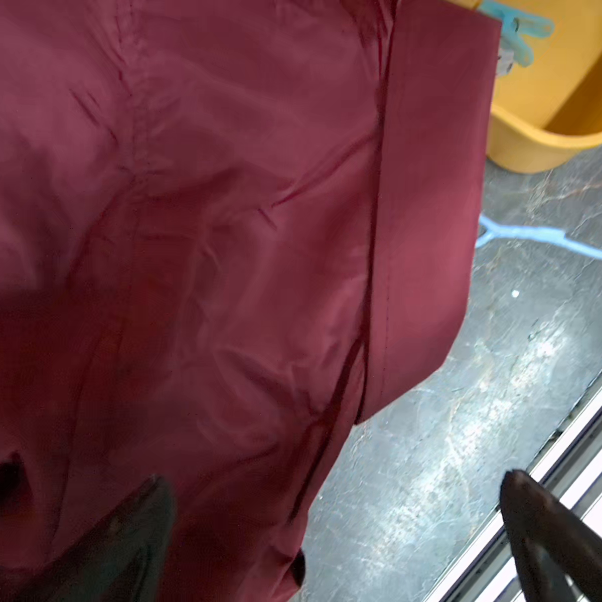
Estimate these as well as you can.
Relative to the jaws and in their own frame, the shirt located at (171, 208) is seven centimetres left, six centimetres up and eight centimetres forward.
